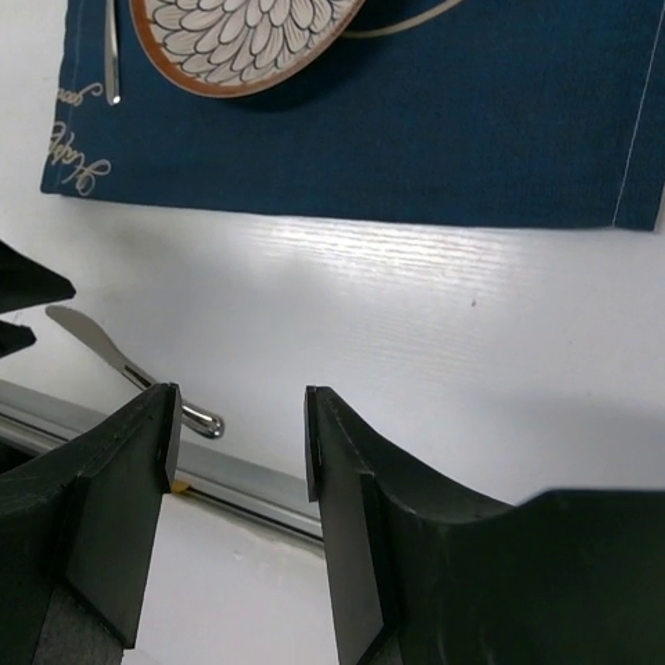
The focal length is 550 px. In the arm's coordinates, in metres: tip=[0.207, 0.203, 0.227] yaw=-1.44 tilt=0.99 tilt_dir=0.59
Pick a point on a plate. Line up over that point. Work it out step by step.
Plate: at (234, 35)
Going straight down, the gripper lands at: (449, 354)
Gap right in the image ≈ -0.145 m
Gap up in the image ≈ 0.219 m
Image right, in the arm's axes = (cos(yaw), sin(yaw)) = (cos(-1.44), sin(-1.44)) = (0.130, -0.991)
Image up, in the arm's axes = (-sin(yaw), cos(yaw)) = (0.991, 0.130)
Move = gap right × image right + gap up × image up = -0.145 × (0.130, -0.991) + 0.219 × (0.991, 0.130) = (0.198, 0.172) m
New position = tip + move = (0.207, 0.203) + (0.198, 0.172) = (0.405, 0.375) m
Distance to move = √(0.198² + 0.172²) = 0.262 m
Lined up already (within 0.02 m)? 0.262 ≥ 0.02, so no
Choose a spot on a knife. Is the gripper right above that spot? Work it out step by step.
Knife: at (132, 367)
Going straight down, the gripper lands at: (449, 354)
Gap right in the image ≈ -0.259 m
Gap up in the image ≈ -0.023 m
Image right, in the arm's axes = (cos(yaw), sin(yaw)) = (cos(-1.44), sin(-1.44)) = (0.130, -0.991)
Image up, in the arm's axes = (-sin(yaw), cos(yaw)) = (0.991, 0.130)
Move = gap right × image right + gap up × image up = -0.259 × (0.130, -0.991) + (-0.023) × (0.991, 0.130) = (-0.056, 0.254) m
New position = tip + move = (0.207, 0.203) + (-0.056, 0.254) = (0.151, 0.457) m
Distance to move = √((-0.056)² + 0.254²) = 0.260 m
Lined up (within 0.02 m)? 0.260 ≥ 0.02, so no
